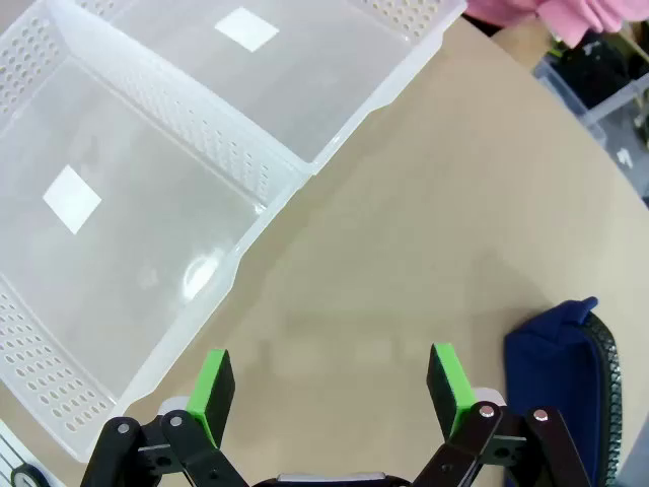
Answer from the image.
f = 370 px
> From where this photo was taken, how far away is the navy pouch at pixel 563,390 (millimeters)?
223 millimeters
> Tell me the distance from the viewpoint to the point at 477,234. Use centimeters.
28.9 centimeters
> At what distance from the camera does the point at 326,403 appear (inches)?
9.9 inches
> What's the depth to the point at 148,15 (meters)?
0.273 meters
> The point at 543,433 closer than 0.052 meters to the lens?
no
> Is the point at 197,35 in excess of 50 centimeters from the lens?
no
